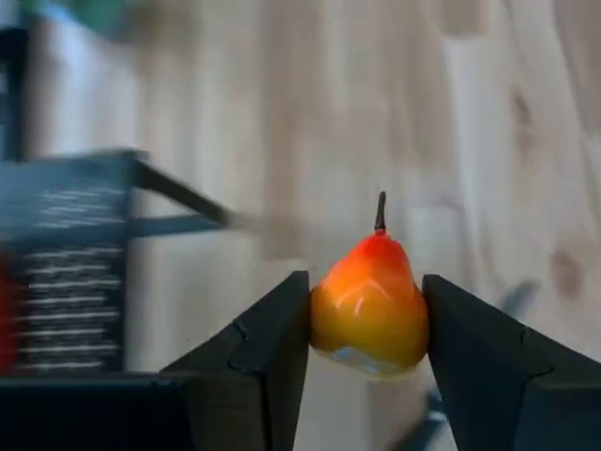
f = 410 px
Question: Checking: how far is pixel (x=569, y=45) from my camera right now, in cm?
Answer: Approximately 30.2 centimetres.

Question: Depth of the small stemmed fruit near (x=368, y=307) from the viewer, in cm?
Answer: Approximately 8.7 centimetres.

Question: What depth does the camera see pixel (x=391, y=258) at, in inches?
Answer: Approximately 3.7 inches.

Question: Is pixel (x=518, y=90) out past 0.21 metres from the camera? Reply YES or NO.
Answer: YES.

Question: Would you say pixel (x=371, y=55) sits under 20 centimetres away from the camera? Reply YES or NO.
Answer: NO.

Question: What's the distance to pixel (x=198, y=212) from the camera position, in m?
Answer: Approximately 0.293 metres.

